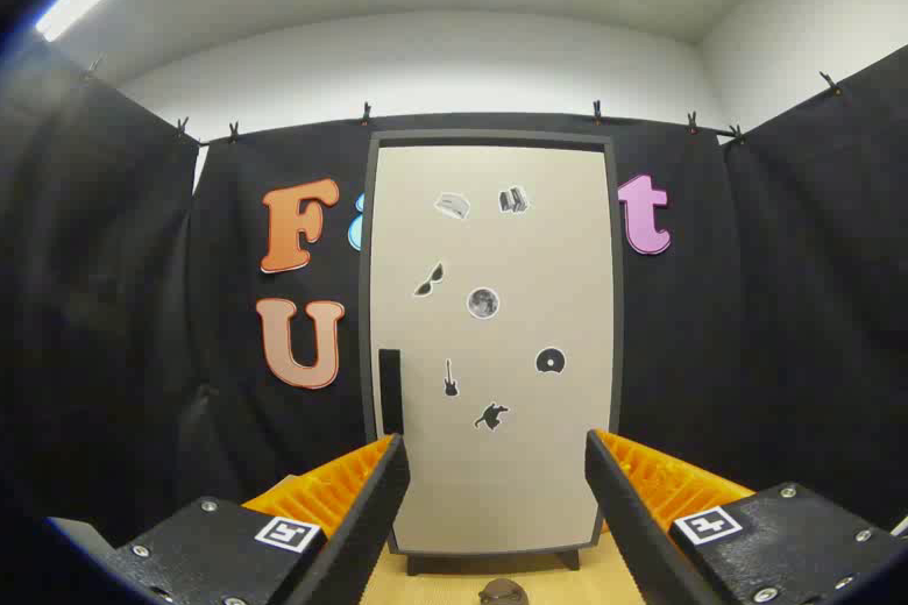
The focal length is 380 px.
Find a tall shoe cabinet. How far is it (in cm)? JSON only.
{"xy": [490, 346], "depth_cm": 50.8}
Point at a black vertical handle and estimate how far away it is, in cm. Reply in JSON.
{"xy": [390, 390], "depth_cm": 47.3}
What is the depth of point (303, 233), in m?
1.01
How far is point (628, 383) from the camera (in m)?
1.04
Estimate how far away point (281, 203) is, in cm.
102.0
